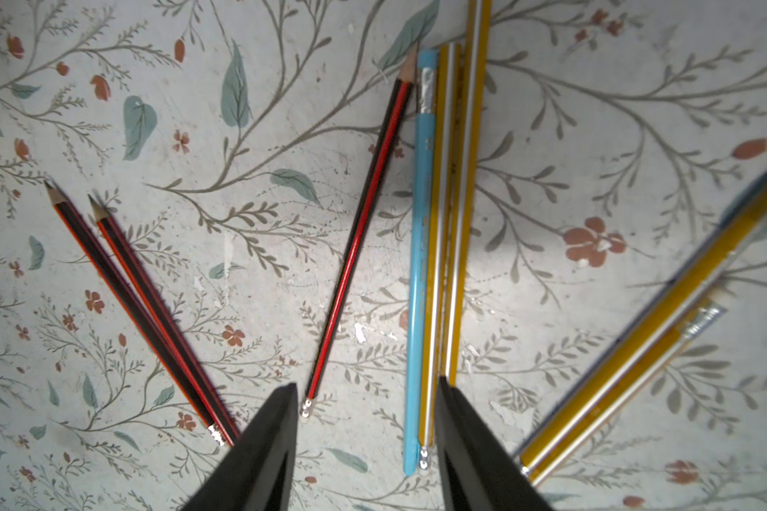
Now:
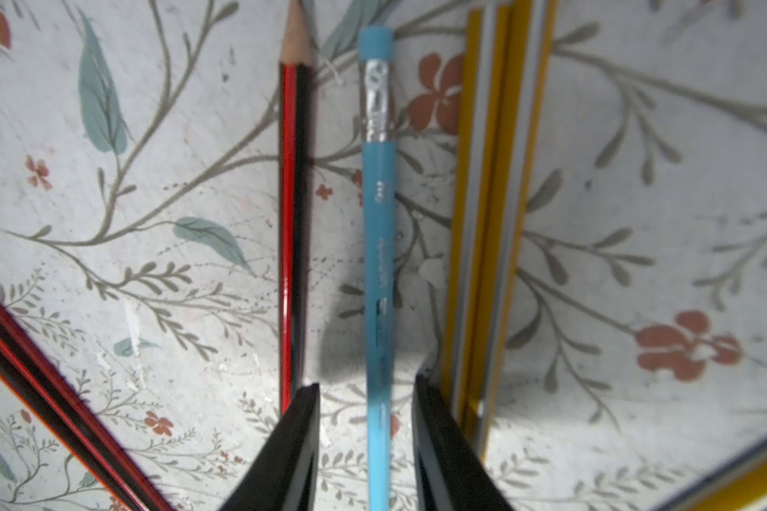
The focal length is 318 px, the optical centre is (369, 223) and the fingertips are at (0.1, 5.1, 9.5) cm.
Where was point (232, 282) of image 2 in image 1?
[306, 214]
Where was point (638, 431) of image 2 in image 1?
[572, 307]
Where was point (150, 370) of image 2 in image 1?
[234, 289]
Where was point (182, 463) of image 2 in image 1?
[246, 371]
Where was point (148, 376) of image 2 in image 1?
[232, 294]
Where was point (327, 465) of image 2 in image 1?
[360, 360]
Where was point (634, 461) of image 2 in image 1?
[571, 332]
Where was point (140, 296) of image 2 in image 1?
[238, 228]
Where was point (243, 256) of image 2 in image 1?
[316, 195]
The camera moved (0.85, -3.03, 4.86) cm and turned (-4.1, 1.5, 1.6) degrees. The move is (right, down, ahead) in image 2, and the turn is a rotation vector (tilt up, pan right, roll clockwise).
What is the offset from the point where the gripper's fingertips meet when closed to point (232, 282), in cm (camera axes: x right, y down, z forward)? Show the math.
Match in image 1: (306, 214)
Lens distortion: small
Without the rotation = (306, 214) rotated by (4.1, -1.5, -1.6) degrees = (296, 193)
Parallax in y = 193 - 282 = -89 px
Pixels from centre = 193 - 223 = -30 px
Depth = (focal length * move down - pixels from centre * move ahead) / parallax = (318 * (-3.03) - (-30) * 4.86) / (-89) = (-963.54 - (-145.8)) / (-89) = -817.74 / (-89) = 9.2 cm
Right of the camera = (x - centre x) * depth / focal length = (232 - 369) * 9.2 / 318 = -4.0 cm
Down from the camera = (y - centre y) * depth / focal length = (282 - 223) * 9.2 / 318 = 1.7 cm
From the fingertips = (right, down, depth) - fingertips = (-4.0, 1.7, 9.2) - (0.1, 5.1, 9.5) = (-4.1, -3.4, -0.3) cm
Is that point where the fingertips would close? no
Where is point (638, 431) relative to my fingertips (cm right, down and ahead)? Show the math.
Match in image 1: (572, 307)
Lens distortion: small
Without the rotation = (572, 307) rotated by (4.1, -1.5, -1.6) degrees = (559, 277)
Parallax in y = 277 - 431 = -154 px
Pixels from centre = 277 - 223 = 54 px
Depth = (focal length * move down - pixels from centre * move ahead) / parallax = (318 * (-3.03) - 54 * 4.86) / (-154) = (-963.54 - 262.44) / (-154) = -1225.98 / (-154) = 8.0 cm
Right of the camera: about 6.8 cm
Down from the camera: about 4.9 cm
From the fingertips = (right, down, depth) - fingertips = (6.8, 4.9, 8.0) - (0.1, 5.1, 9.5) = (6.7, -0.2, -1.5) cm
Is that point where the fingertips would close? no
